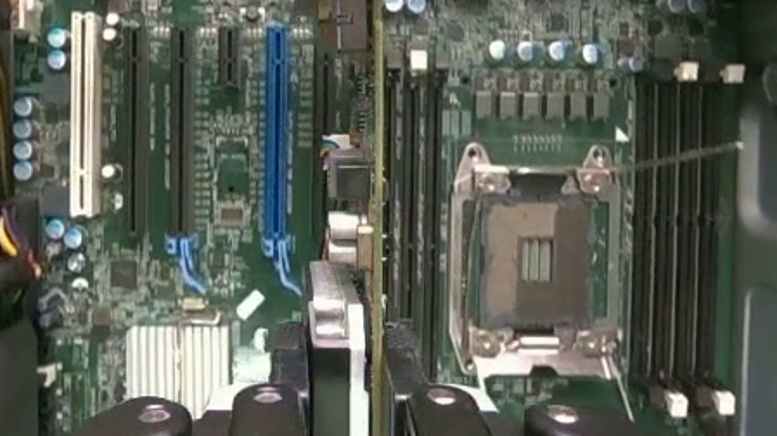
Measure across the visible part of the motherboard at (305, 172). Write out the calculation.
Physical span ≈ 31.6 cm
Opposite edges: (18, 183), (729, 158)
Span in the image = √((729 - 18)² + (183 - 158)²) = 711 px
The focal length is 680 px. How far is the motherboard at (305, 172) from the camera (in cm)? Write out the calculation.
Distance = focal length × physical span / span in the image = 680 × 31.6 / 711 = 30.2 cm
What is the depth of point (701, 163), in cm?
30.3
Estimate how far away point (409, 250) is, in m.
0.30
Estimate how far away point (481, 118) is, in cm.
30.1
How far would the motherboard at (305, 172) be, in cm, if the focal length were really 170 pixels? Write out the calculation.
Distance = focal length × physical span / span in the image = 170 × 31.6 / 711 = 7.6 cm
